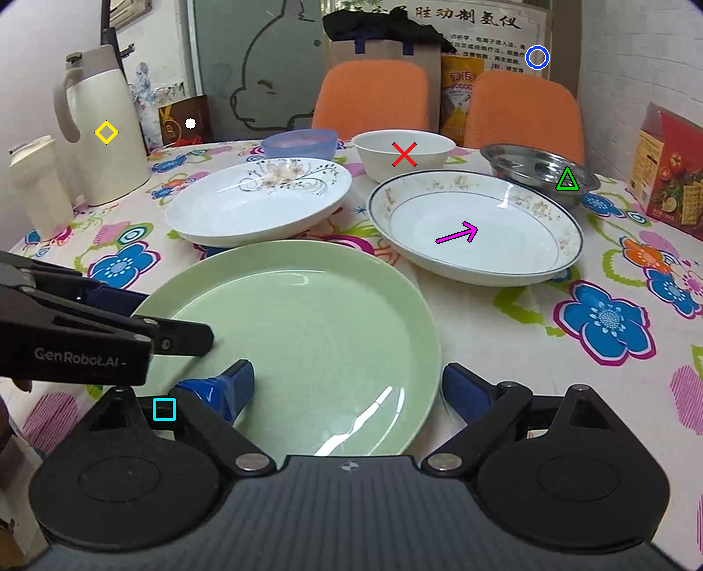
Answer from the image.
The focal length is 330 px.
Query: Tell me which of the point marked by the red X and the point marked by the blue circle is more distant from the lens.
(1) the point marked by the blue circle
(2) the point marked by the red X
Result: 1
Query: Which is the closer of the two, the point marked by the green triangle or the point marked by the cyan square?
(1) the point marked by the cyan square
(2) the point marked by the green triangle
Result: 1
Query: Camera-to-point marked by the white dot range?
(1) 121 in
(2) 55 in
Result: 2
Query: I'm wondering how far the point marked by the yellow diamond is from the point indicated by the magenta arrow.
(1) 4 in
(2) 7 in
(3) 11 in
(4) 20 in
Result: 4
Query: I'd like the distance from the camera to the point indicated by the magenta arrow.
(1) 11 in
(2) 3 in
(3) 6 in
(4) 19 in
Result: 1
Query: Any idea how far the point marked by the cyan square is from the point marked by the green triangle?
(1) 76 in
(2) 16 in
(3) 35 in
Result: 2
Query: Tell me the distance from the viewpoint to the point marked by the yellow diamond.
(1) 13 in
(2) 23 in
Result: 1
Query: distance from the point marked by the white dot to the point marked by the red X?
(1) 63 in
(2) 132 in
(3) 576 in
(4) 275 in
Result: 1
